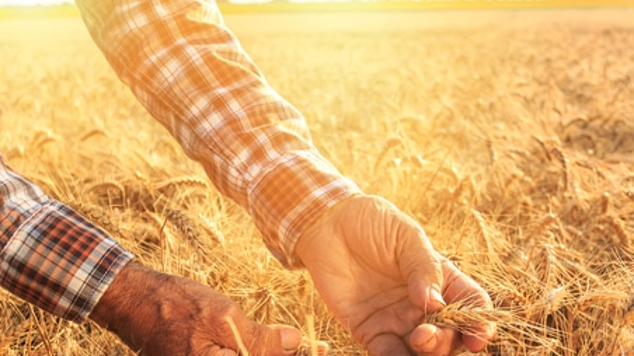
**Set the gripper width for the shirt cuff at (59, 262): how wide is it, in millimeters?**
76 mm

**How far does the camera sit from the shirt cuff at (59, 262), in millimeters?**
563 mm

